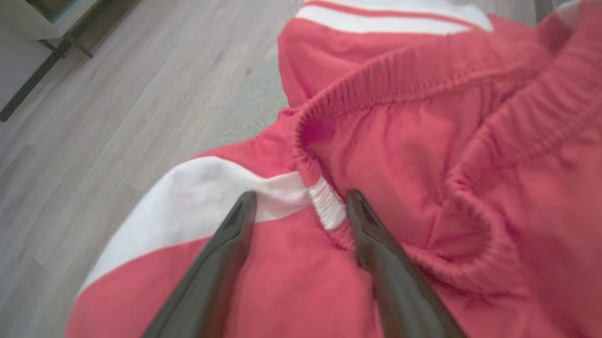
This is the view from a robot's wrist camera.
[request] Please identify which of the spot at pixel <193, 139> and the wooden floor at <94, 117> is nearest the camera. Reply in plain English.
[reply] Checking the spot at pixel <193, 139> against the wooden floor at <94, 117>, the one with less depth is the spot at pixel <193, 139>.
[request] How far is the spot at pixel <53, 26> to the wooden floor at <94, 117>? Reply in plain English.
[reply] The spot at pixel <53, 26> and the wooden floor at <94, 117> are 504 mm apart.
[request] I'd like the distance from the camera to the spot at pixel <100, 84>. Reply in plain English.
[reply] The spot at pixel <100, 84> is at a depth of 1023 mm.
[request] The spot at pixel <106, 235> is how far from the camera? Reply in plain English.
[reply] The distance between the lens and the spot at pixel <106, 235> is 671 mm.
[request] Depth estimate for the spot at pixel <208, 24>, please. Reply in plain English.
[reply] In camera coordinates, the spot at pixel <208, 24> has a depth of 998 mm.
[request] Give the depth of the spot at pixel <241, 45> relative to the camera. Reply in plain English.
[reply] Measured from the camera, the spot at pixel <241, 45> is 878 mm away.
[request] how far away is the spot at pixel <138, 103> from the camera in this shot
Reply in plain English.
[reply] From the lens, the spot at pixel <138, 103> is about 892 mm away.
[request] Along the viewing direction, how far away is the spot at pixel <53, 26>? Reply in plain English.
[reply] The spot at pixel <53, 26> sits 954 mm from the camera.
